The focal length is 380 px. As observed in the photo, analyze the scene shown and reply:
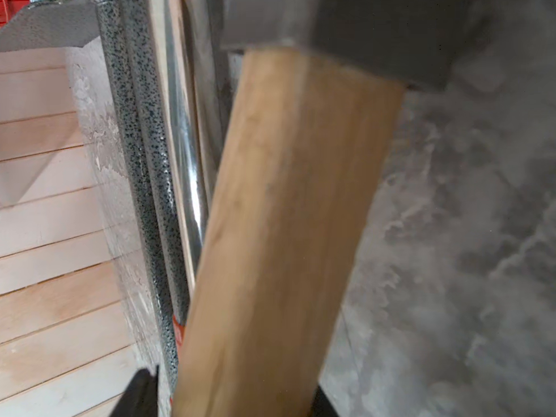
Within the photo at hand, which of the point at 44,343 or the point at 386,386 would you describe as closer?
the point at 386,386

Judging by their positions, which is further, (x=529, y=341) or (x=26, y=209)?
(x=26, y=209)

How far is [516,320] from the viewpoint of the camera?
0.266ft

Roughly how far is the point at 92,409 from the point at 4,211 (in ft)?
1.071

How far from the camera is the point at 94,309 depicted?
604mm

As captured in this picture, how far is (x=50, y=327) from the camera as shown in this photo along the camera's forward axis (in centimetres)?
56.8

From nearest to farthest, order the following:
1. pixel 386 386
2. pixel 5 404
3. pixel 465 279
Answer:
pixel 465 279 < pixel 386 386 < pixel 5 404

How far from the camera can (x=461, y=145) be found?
3.11 inches

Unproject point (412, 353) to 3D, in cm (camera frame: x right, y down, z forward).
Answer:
(3.3, 3.3, 10.5)

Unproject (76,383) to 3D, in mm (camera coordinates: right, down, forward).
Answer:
(-324, 259, 588)

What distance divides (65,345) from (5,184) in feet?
0.837

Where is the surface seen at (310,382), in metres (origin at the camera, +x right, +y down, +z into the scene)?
(0.005, 0.027, 0.068)

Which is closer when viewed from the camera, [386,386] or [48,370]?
[386,386]

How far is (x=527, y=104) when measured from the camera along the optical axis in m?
0.068

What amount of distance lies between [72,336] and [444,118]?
2.151 feet

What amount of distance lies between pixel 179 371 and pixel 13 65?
666 mm

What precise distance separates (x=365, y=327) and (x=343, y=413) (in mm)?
38

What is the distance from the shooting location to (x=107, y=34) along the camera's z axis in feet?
0.520

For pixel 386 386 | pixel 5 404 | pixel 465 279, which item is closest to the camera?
pixel 465 279

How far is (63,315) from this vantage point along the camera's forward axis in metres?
0.577

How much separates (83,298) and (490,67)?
0.653 meters

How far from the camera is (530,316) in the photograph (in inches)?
3.10

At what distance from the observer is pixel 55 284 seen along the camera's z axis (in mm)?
572
